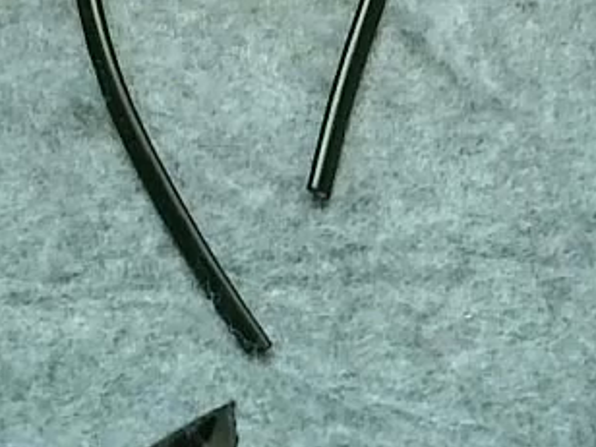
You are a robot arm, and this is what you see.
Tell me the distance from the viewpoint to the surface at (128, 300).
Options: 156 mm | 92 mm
156 mm
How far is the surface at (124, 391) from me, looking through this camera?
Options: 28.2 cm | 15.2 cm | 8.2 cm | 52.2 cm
15.2 cm
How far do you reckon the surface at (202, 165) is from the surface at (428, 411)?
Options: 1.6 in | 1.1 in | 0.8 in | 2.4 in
2.4 in
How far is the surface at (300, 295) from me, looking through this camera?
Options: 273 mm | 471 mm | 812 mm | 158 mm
158 mm
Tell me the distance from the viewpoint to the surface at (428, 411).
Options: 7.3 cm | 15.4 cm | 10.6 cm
15.4 cm
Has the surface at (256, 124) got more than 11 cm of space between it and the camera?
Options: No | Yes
Yes
